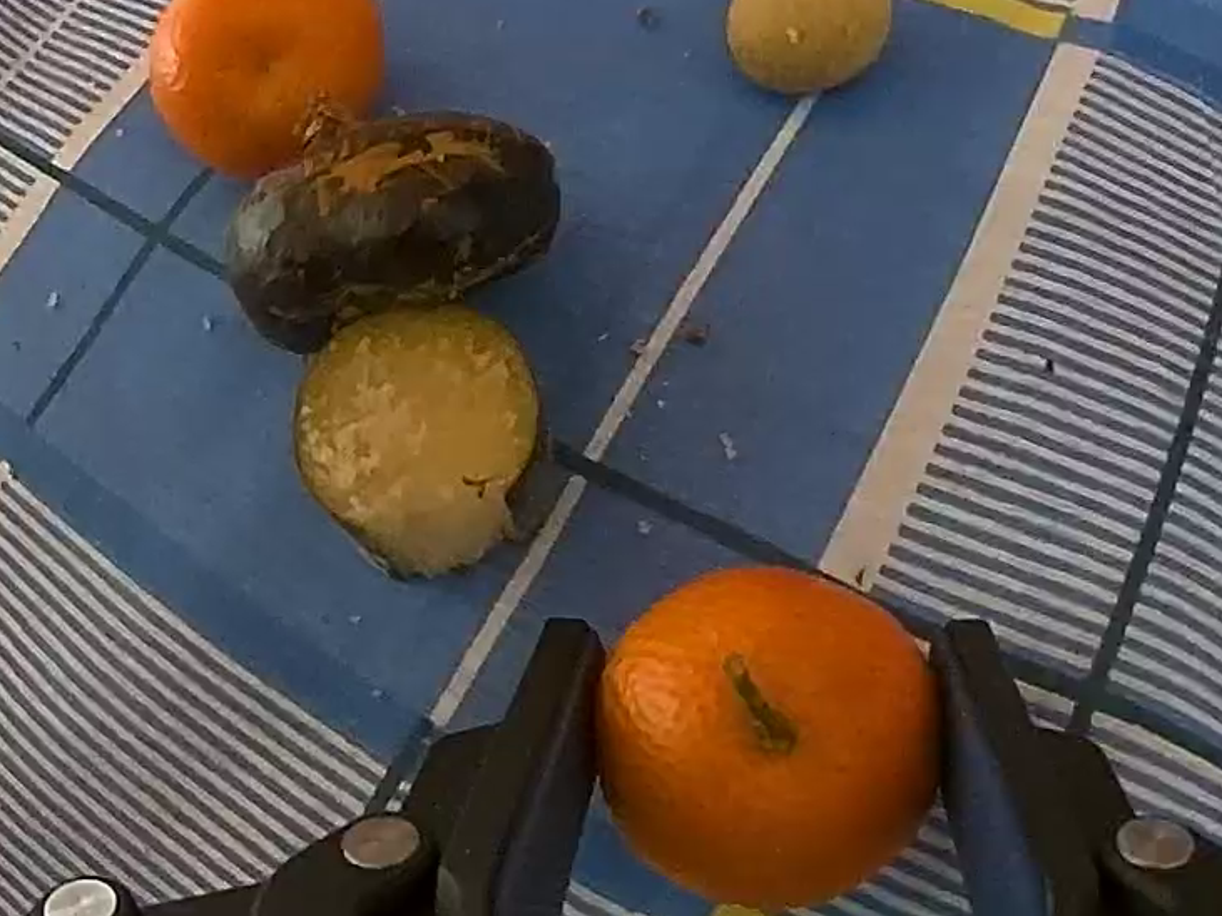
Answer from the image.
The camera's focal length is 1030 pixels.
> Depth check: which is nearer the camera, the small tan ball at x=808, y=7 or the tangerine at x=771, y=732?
the tangerine
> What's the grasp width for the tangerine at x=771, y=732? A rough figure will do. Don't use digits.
three centimetres
